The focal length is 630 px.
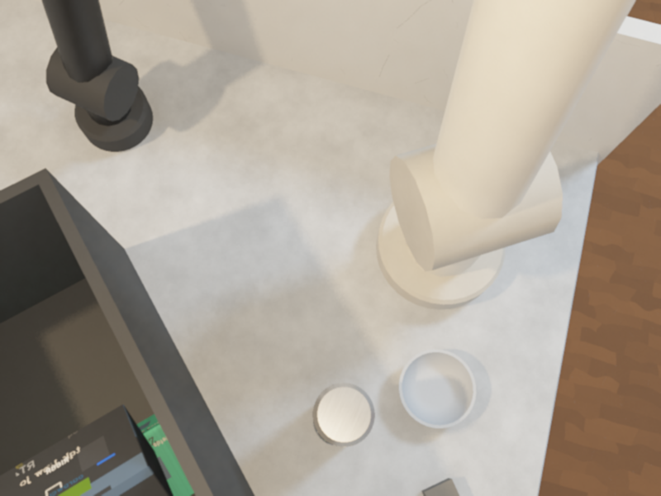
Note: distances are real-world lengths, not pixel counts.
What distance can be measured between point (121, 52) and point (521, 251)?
0.541 m

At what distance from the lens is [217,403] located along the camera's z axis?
66.7 centimetres

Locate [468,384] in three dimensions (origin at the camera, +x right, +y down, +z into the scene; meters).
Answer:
(0.144, 0.143, 0.663)

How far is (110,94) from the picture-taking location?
25.54 inches

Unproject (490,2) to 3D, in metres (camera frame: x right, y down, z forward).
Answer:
(0.085, -0.130, 0.336)

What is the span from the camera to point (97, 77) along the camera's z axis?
2.094ft

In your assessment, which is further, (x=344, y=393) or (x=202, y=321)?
(x=202, y=321)

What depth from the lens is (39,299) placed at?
0.683 m

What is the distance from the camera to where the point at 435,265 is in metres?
0.538

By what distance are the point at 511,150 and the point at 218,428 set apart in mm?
413

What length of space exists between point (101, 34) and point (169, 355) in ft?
1.027

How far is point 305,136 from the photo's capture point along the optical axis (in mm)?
760

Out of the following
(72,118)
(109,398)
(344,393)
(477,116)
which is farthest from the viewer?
(72,118)

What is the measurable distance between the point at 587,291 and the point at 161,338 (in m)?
1.090

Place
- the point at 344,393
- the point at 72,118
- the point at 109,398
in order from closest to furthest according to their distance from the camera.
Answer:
the point at 344,393 < the point at 109,398 < the point at 72,118

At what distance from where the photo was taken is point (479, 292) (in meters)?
0.675

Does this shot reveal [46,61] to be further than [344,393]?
Yes

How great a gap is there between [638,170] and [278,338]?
3.822 ft

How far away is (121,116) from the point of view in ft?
2.256

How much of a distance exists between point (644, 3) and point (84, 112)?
150.4cm

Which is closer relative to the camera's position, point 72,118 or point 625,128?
point 625,128

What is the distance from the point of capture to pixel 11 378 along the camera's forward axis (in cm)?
66.6

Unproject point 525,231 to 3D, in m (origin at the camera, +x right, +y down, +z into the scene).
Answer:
(0.165, -0.014, 0.537)
